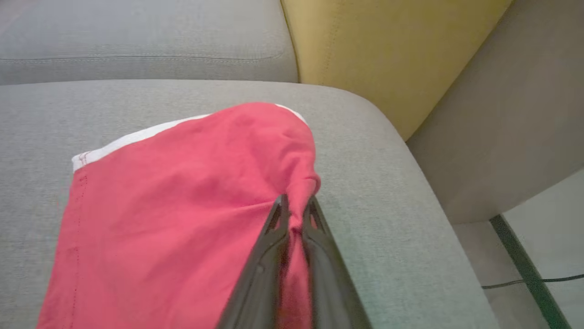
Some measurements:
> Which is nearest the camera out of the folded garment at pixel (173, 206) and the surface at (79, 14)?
folded garment at pixel (173, 206)
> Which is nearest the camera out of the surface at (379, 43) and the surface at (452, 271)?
surface at (452, 271)
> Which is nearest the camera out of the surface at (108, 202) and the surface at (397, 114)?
surface at (108, 202)
